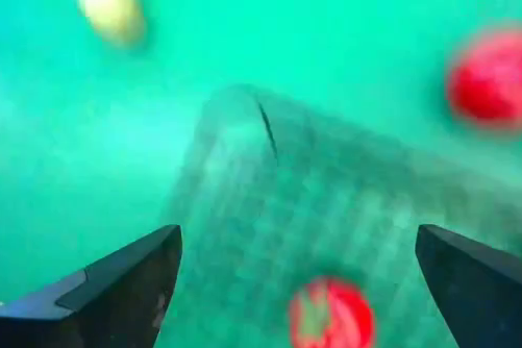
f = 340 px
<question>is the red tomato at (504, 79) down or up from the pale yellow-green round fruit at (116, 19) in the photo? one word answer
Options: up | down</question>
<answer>down</answer>
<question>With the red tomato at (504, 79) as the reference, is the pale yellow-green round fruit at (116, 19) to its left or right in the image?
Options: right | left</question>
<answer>left</answer>
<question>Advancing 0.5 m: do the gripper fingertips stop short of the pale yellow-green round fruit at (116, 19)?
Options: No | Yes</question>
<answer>No</answer>
